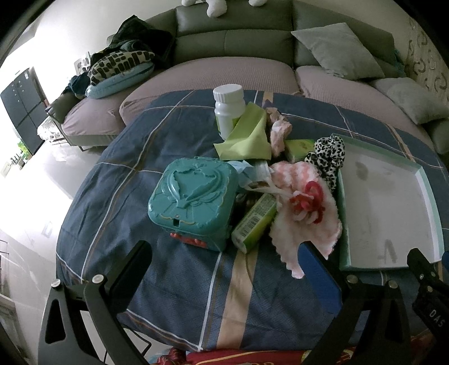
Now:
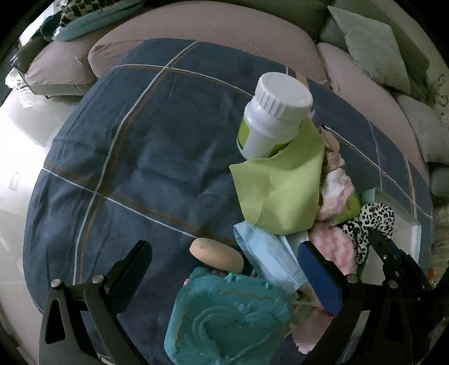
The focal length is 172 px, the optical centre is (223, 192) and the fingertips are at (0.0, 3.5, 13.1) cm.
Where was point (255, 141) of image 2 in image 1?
[222, 122]
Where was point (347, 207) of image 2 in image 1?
[303, 147]
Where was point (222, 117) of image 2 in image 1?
[209, 124]
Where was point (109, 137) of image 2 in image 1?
[143, 141]
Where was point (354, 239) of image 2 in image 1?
[316, 165]
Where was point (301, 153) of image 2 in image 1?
[251, 121]
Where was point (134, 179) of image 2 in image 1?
[157, 161]
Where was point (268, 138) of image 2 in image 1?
[226, 117]
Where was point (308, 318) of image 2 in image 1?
[278, 215]
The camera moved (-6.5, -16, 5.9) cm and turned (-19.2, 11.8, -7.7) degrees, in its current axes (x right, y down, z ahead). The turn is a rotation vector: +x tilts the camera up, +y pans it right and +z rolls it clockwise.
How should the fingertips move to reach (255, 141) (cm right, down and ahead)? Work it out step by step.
Same point in image 1: (222, 122)
Lens distortion: small
Corrected for the turn = (222, 122) rotated by (19.2, -11.8, 7.7) degrees = (198, 36)
Parallax in y = 36 - 141 = -105 px
Pixels from centre = 36 - 192 = -156 px
Depth = (focal length · move down - pixels from centre · move ahead) / parallax = (172 · (-16) - (-156) · 5.9) / (-105) = (-2752 - (-920.4)) / (-105) = -1831.6 / (-105) = 17.4 cm
Right of the camera ≈ 3.3 cm
Down from the camera ≈ -5.5 cm
Offset = (right, down, depth) - fingertips = (3.3, -5.5, 17.4) - (0.0, 3.5, 13.1) = (3.3, -9.0, 4.3) cm
Between the fingers? no
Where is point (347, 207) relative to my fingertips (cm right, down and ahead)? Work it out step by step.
Same point in image 1: (303, 147)
Lens distortion: too large to triangulate
Estimated depth ≈ 18.0 cm
Right of the camera ≈ 15.9 cm
Down from the camera ≈ 1.9 cm
Offset = (right, down, depth) - fingertips = (15.9, 1.9, 18.0) - (0.0, 3.5, 13.1) = (15.9, -1.6, 4.9) cm
Between the fingers? no
